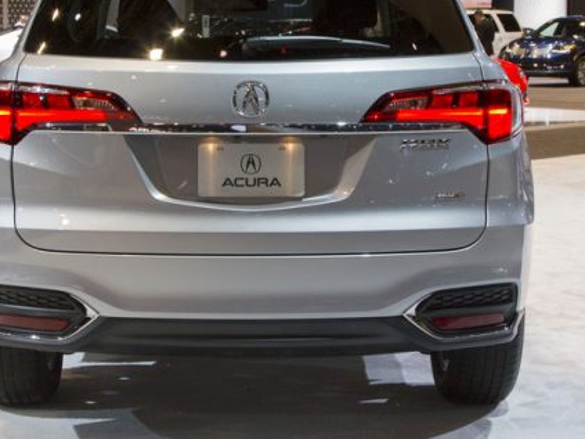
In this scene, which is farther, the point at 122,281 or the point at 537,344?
the point at 537,344

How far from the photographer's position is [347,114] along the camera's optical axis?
386 centimetres

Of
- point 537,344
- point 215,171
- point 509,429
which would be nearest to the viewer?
point 215,171

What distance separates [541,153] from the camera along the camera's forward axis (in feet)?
47.2

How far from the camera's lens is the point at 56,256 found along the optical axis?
3878mm

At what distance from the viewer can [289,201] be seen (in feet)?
12.6

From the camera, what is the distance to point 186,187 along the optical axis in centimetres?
385

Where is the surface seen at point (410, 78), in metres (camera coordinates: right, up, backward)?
(0.34, 0.41, -3.93)

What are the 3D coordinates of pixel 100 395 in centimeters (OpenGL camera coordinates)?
(-70, -64, -490)

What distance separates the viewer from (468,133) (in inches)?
157

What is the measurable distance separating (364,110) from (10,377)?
156 centimetres

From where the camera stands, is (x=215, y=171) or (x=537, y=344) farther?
(x=537, y=344)

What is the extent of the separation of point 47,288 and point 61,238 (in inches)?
6.4

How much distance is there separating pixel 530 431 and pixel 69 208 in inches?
68.2

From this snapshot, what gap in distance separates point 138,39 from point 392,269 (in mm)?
1019

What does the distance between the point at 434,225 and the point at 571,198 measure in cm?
693

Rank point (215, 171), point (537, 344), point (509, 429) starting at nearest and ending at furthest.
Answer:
point (215, 171) → point (509, 429) → point (537, 344)

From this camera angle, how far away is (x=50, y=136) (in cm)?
390

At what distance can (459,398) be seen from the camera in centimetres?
474

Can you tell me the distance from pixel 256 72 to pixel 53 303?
90cm

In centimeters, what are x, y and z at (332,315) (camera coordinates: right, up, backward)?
(12, -27, -389)

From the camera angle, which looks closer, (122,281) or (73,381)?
(122,281)

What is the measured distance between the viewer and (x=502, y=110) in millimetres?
4041
